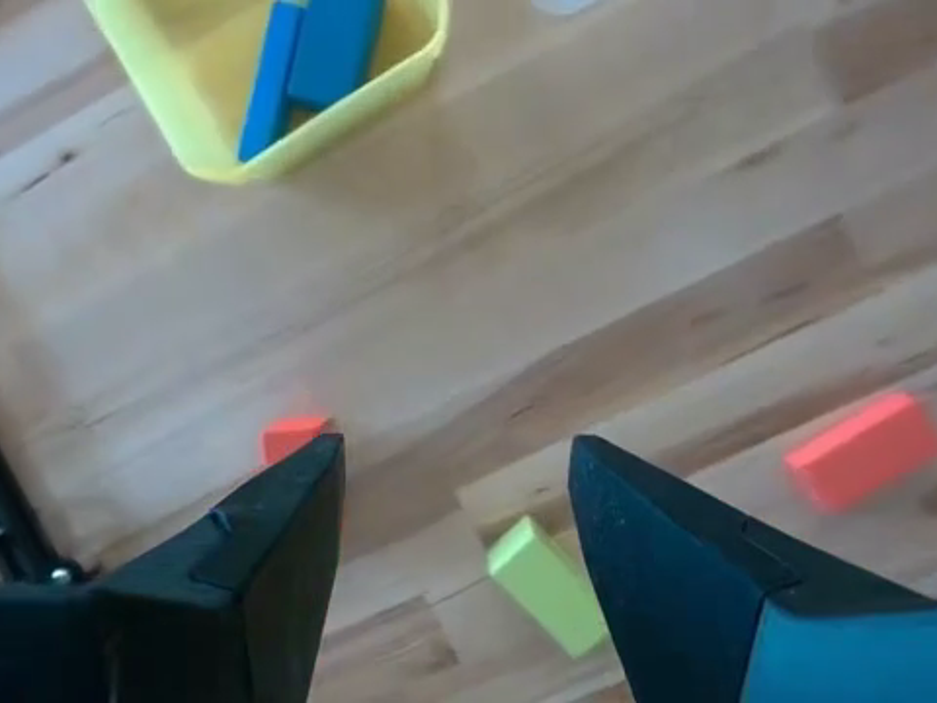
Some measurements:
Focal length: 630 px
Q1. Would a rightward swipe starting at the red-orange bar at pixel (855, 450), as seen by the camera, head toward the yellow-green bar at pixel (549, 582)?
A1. no

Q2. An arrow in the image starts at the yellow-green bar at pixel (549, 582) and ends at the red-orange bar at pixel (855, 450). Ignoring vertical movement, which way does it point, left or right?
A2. right

